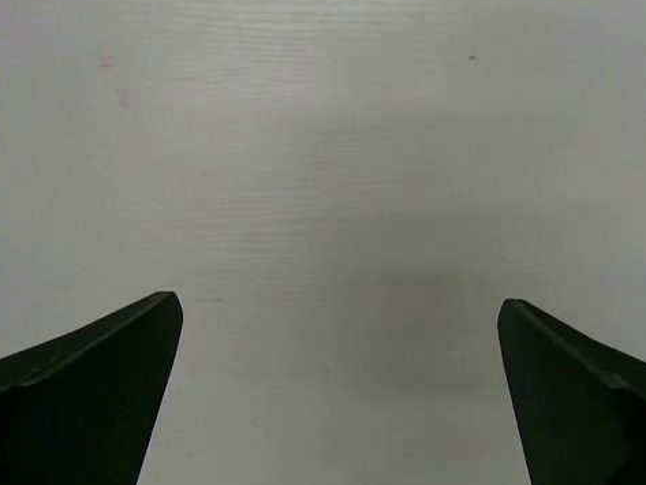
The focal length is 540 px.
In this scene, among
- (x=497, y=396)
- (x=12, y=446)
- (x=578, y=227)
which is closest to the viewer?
(x=12, y=446)

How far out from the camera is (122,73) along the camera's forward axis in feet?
1.00

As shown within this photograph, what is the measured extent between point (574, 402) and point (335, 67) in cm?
24.1

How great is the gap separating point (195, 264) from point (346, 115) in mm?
129

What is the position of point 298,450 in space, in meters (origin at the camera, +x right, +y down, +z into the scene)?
(-0.017, 0.144, 0.370)

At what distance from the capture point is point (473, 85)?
296 mm

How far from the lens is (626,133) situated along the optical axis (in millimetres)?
297

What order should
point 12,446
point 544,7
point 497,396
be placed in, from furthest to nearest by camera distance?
point 497,396 > point 544,7 > point 12,446

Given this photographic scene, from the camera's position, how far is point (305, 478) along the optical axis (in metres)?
0.38

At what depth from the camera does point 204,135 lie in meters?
0.31

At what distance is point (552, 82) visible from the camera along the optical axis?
0.29m

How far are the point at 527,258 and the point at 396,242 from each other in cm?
8.2

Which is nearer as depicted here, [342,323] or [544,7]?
[544,7]

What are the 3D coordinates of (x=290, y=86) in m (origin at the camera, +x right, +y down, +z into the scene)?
(-0.018, -0.087, 0.302)

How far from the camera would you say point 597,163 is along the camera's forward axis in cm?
30.3

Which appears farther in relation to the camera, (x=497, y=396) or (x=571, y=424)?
(x=497, y=396)

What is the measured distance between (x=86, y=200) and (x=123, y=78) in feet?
0.25

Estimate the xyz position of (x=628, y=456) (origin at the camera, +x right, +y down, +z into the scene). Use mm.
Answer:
(46, 32, 76)

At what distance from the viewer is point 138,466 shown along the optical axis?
12.8 centimetres

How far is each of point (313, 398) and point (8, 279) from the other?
0.21 m

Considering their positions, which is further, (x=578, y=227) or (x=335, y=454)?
(x=335, y=454)

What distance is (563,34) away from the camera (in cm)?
28.5

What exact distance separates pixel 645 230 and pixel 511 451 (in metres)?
0.17
